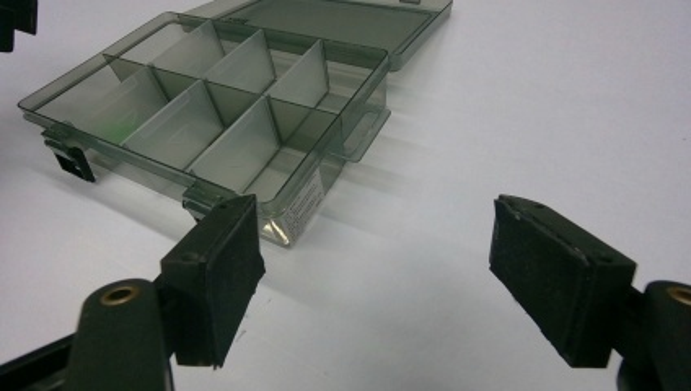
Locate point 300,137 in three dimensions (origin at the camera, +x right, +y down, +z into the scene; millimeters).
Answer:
(-26, -34, 211)

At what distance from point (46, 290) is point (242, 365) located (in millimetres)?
116

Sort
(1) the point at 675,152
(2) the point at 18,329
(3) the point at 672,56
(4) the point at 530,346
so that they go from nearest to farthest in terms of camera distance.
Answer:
(4) the point at 530,346 < (2) the point at 18,329 < (1) the point at 675,152 < (3) the point at 672,56

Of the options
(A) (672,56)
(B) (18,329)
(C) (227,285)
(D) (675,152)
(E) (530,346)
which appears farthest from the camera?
(A) (672,56)

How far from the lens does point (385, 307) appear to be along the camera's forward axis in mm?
160

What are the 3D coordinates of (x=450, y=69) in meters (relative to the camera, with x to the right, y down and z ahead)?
(0.080, -0.095, 0.266)

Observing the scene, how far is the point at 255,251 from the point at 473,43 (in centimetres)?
26.9

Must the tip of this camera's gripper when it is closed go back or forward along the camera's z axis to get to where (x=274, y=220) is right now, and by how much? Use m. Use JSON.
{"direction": "forward", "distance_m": 0.044}

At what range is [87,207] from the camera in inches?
8.42

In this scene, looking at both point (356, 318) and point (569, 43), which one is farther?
point (569, 43)

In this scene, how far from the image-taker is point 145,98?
23.7cm

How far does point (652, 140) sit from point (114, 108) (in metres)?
0.326

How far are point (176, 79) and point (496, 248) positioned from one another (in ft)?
0.715

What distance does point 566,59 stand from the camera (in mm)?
261

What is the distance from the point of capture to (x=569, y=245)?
7.0 cm

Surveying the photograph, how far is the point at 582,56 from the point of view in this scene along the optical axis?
10.25 inches

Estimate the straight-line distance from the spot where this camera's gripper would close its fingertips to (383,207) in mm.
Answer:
83

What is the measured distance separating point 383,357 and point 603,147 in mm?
176

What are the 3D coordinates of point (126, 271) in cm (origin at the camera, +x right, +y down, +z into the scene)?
(-11.4, 4.0, 18.4)

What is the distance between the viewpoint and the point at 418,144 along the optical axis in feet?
0.726

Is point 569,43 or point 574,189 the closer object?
point 574,189

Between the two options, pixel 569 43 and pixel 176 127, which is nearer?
pixel 176 127

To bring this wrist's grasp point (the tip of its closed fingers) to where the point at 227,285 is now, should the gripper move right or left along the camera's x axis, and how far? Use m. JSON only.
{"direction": "left", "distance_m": 0.034}

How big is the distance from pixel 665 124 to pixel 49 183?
1.277 ft

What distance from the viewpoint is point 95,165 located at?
231 mm

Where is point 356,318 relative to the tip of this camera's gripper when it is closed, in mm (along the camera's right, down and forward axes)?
(-4, 49, 46)

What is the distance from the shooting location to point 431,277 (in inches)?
6.58
